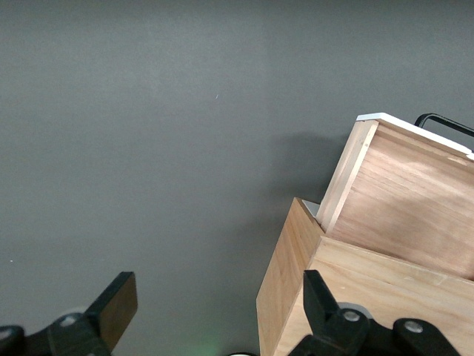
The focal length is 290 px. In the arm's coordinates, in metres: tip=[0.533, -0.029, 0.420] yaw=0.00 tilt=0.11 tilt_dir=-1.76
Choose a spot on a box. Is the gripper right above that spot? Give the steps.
Box: at (355, 297)
Spot straight below the gripper: (238, 169)
Offset right in the image ≈ 0.172 m
Offset up in the image ≈ -0.156 m
Image right, in the arm's axes = (cos(yaw), sin(yaw)) = (cos(0.00), sin(0.00)) = (1.000, 0.000)
Image up, in the arm's axes = (-sin(yaw), cos(yaw)) = (0.000, 1.000)
Move = offset right × image right + offset up × image up = 0.172 × (1.000, 0.000) + (-0.156) × (0.000, 1.000) = (0.172, -0.156) m
Goal = tip + move = (0.533, -0.029) + (0.172, -0.156) = (0.705, -0.185) m
Distance to move = √(0.172² + (-0.156)²) = 0.232 m
Lined up (within 0.02 m)? 0.232 ≥ 0.02, so no
